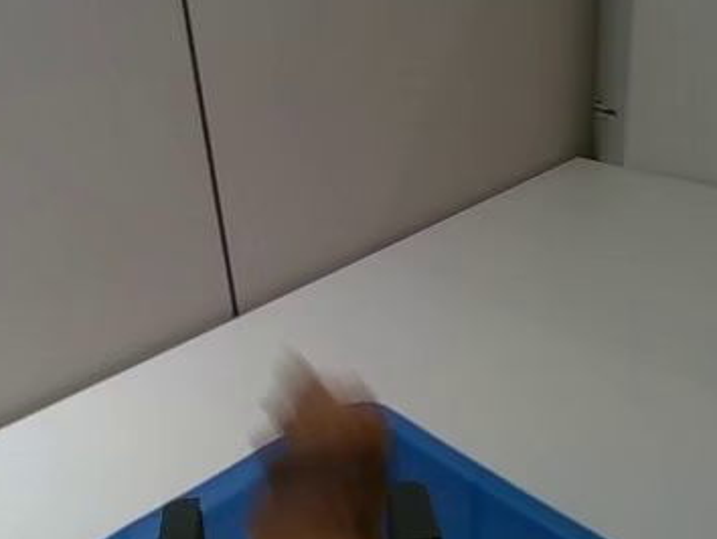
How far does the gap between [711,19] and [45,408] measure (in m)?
0.616

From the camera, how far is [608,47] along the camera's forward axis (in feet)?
2.562

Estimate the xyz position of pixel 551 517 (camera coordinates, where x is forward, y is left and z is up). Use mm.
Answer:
(304, -70, -91)

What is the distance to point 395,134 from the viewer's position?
661 mm

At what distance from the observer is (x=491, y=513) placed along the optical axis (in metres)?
0.320

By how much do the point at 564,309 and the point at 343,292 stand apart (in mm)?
160

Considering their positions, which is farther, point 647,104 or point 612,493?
point 647,104

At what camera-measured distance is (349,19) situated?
592 millimetres

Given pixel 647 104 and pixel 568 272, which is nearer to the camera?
pixel 568 272

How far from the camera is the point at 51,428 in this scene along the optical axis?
480 mm

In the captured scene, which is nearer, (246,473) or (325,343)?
(246,473)

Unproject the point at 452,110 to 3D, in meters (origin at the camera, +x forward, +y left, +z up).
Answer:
(0.699, -0.080, 0.137)

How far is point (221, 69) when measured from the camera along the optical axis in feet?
1.743

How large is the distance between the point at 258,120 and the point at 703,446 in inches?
13.51

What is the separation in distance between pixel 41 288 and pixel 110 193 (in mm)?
74

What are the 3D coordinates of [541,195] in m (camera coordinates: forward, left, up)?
(0.756, -0.167, 0.068)

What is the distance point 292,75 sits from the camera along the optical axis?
1.878 ft

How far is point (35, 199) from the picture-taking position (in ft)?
1.527

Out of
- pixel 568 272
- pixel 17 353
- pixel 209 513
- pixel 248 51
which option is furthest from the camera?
pixel 568 272

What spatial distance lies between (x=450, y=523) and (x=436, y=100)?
0.421 m

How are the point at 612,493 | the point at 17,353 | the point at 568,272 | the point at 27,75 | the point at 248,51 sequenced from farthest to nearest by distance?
the point at 568,272
the point at 248,51
the point at 17,353
the point at 27,75
the point at 612,493

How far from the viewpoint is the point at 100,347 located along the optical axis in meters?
0.527

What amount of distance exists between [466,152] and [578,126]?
16.5 centimetres
